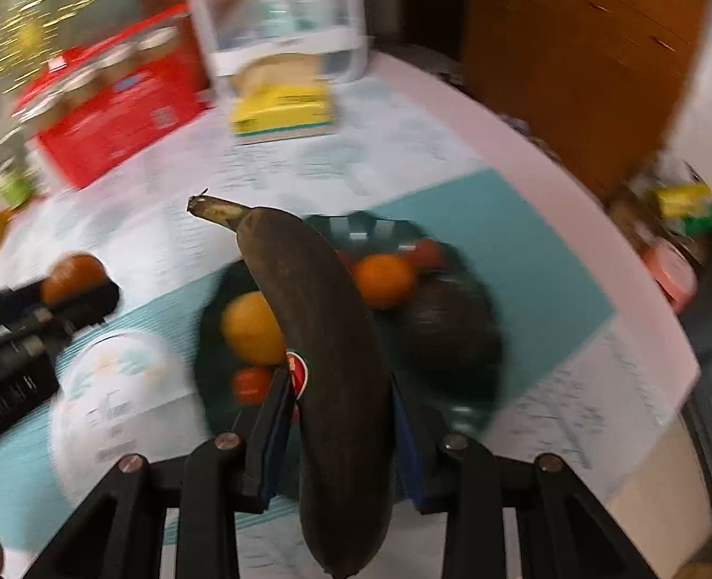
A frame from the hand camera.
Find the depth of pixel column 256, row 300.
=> 8.7 inches
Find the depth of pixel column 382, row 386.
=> 4.0 inches
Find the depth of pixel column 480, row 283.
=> 9.8 inches
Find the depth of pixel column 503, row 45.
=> 53.4 inches
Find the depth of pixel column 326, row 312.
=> 4.1 inches
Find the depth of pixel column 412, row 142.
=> 15.4 inches
